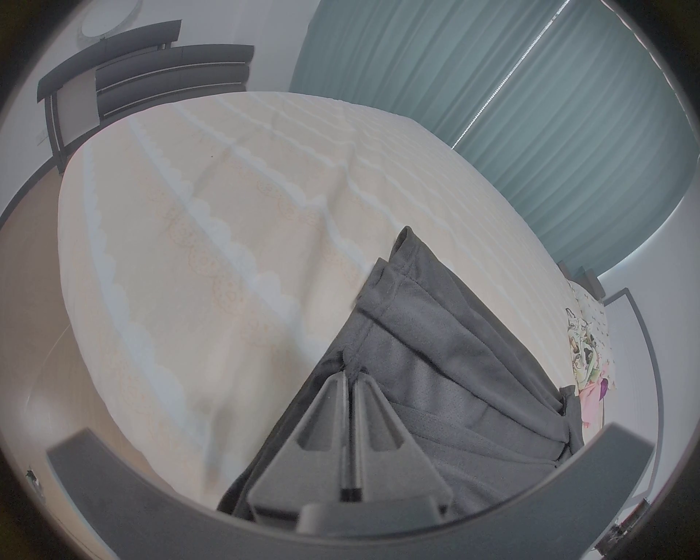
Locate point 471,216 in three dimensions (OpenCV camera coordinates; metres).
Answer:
(0.247, -0.128, 0.329)

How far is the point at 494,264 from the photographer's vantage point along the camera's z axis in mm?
266

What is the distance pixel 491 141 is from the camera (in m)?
0.947

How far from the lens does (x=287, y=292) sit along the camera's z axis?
0.111 m

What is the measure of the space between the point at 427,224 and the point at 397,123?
0.661m

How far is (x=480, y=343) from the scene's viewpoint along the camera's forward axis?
132 mm

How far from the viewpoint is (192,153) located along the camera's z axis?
132 millimetres

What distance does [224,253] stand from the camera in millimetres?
104

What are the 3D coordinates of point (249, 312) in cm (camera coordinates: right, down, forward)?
(-5.5, 1.8, 9.6)

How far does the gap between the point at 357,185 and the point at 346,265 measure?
0.391 feet

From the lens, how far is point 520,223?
67.9 centimetres

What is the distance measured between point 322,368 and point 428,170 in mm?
434

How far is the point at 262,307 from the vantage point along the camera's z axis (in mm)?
100

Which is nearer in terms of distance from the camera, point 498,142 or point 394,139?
point 394,139

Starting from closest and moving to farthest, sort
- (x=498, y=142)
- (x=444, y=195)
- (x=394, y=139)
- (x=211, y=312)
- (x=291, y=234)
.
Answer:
(x=211, y=312) < (x=291, y=234) < (x=444, y=195) < (x=394, y=139) < (x=498, y=142)

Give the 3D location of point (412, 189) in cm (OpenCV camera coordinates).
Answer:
(9.5, -13.7, 26.1)

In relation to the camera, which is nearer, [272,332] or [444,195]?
[272,332]

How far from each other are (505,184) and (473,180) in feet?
2.982

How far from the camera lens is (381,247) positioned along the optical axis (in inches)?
6.59

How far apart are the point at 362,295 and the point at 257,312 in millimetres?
64

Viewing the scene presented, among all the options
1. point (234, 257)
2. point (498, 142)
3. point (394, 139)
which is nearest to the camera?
point (234, 257)

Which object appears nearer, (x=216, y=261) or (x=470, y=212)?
(x=216, y=261)

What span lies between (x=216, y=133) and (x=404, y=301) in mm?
278
